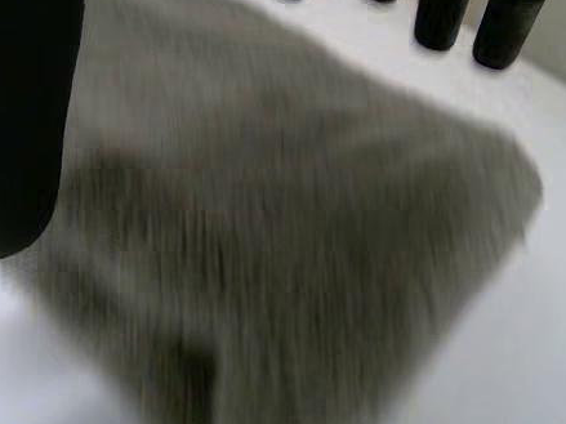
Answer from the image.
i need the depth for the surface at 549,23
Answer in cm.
The camera is 58.6cm from the surface at 549,23.
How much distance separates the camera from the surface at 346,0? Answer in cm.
Roughly 64.8cm.
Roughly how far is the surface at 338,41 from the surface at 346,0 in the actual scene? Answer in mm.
Estimated: 141mm.
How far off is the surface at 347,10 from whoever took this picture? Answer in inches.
About 24.4in.
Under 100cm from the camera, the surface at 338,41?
yes
